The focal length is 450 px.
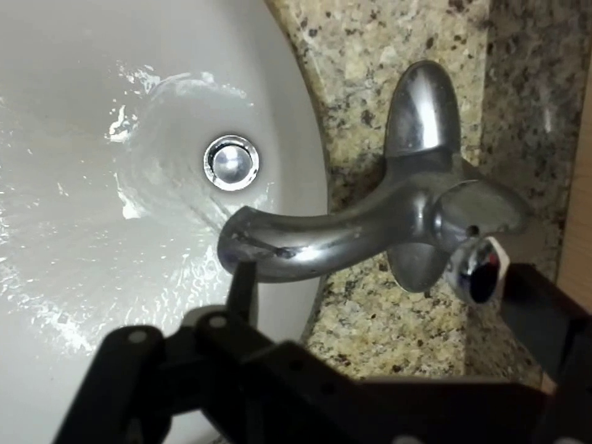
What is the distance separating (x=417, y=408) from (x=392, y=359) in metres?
0.289

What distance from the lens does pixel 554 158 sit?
0.824 feet

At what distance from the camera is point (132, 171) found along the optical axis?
40.3 cm

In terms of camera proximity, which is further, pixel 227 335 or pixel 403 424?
pixel 227 335

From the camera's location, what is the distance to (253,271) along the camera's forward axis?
146 mm

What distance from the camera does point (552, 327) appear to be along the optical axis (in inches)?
5.10

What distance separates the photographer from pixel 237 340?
0.353 feet

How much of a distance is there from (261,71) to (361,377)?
26.9 centimetres

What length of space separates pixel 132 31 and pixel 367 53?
0.645 feet

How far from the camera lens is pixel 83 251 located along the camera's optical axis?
40.2cm

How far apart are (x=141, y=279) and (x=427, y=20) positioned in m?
0.321

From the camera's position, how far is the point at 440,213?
9.59 inches

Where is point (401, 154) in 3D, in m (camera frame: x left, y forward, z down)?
(-0.067, 0.285, -0.043)

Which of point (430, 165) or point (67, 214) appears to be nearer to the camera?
point (430, 165)

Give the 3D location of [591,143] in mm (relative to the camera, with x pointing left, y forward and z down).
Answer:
(-148, 225, -39)

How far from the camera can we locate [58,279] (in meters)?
0.395

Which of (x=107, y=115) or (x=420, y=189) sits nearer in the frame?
(x=420, y=189)

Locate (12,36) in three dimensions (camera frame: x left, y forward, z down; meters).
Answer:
(0.207, 0.333, -0.136)

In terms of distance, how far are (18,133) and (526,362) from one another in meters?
0.411

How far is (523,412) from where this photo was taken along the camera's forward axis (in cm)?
8.7

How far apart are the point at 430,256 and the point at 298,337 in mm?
117

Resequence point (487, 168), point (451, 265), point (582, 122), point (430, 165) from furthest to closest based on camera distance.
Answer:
1. point (487, 168)
2. point (430, 165)
3. point (582, 122)
4. point (451, 265)

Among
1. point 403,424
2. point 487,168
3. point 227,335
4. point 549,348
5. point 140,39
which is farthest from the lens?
point 140,39
